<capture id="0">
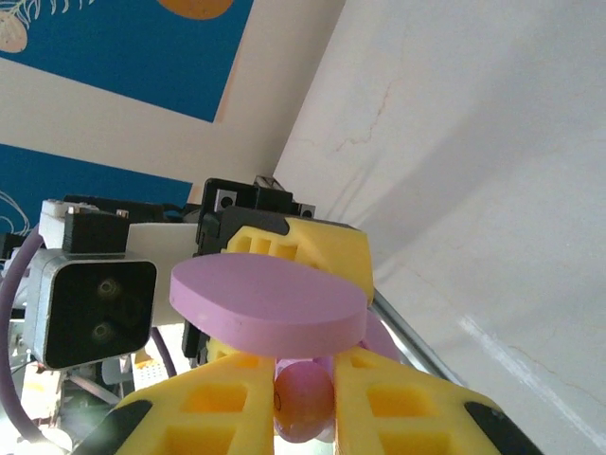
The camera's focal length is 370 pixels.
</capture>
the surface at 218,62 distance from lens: 63 cm
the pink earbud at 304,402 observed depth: 8 cm
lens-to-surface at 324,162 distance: 60 cm
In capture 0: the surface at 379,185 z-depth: 50 cm
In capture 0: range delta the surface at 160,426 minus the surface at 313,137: -58 cm
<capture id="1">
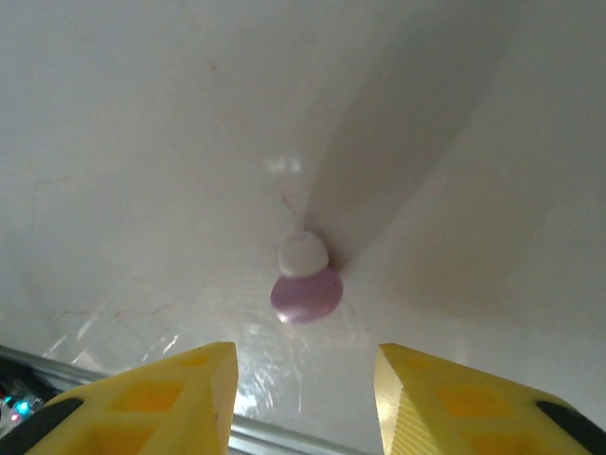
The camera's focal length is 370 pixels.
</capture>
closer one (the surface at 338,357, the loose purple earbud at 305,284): the loose purple earbud at 305,284
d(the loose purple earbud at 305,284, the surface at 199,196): 4 cm
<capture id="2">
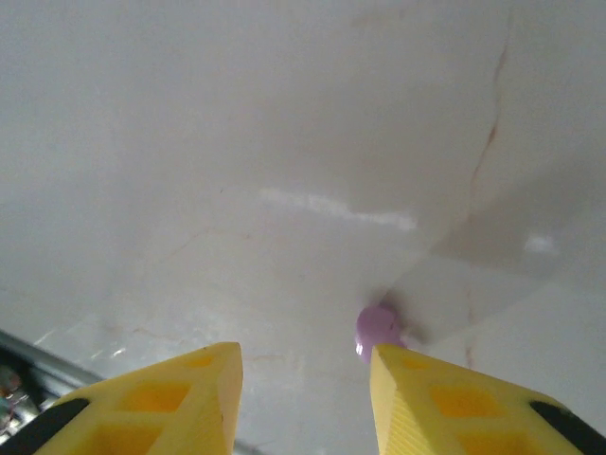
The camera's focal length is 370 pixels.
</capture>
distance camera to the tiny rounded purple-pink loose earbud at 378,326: 12 cm
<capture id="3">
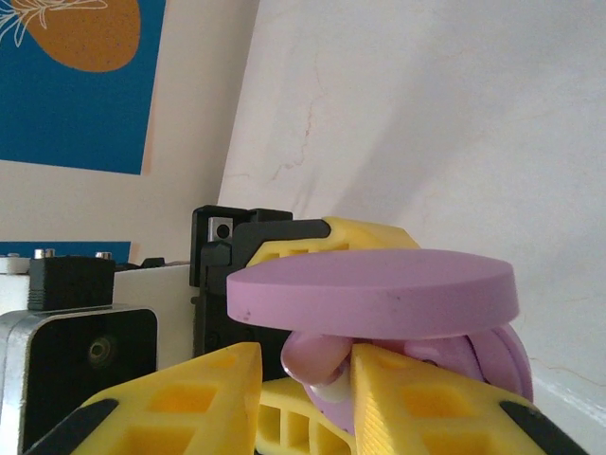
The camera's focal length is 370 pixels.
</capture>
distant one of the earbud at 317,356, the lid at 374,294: the earbud
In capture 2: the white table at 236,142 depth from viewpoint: 12 cm
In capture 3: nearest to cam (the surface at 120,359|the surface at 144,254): the surface at 120,359
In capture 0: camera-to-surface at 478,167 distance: 39 cm
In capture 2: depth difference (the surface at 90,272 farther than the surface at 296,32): 10 cm
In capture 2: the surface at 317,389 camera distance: 16 cm
